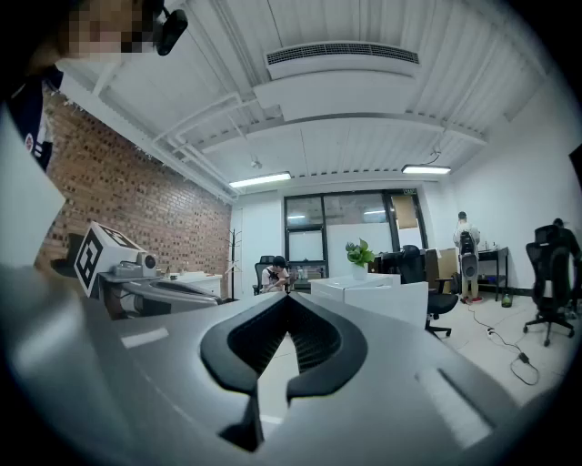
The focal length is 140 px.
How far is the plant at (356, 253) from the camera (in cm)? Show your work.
True size ≈ 12.2 cm
Edges: (348, 259), (368, 246)
Size in pixels = √((368 - 348)² + (259 - 246)²) = 24 px
Distance from the camera = focal length · true size / size in pixels = 140 · 12.2 / 24 = 71.2 cm
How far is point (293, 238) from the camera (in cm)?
319.8
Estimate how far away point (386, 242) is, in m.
2.74
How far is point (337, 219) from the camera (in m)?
3.08
